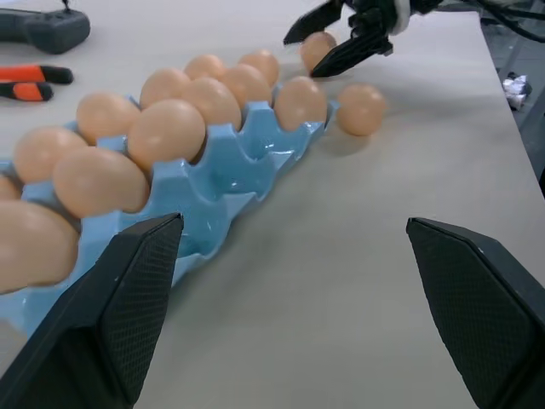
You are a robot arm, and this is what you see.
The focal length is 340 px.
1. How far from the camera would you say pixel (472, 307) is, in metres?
around 0.071 metres
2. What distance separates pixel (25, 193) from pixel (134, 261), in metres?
around 0.139 metres
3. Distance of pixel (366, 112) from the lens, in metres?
around 0.269 metres
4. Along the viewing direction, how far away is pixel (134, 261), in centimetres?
around 6.8 centimetres
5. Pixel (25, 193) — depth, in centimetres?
around 16.7 centimetres
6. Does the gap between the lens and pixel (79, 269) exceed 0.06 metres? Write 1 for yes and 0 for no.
1
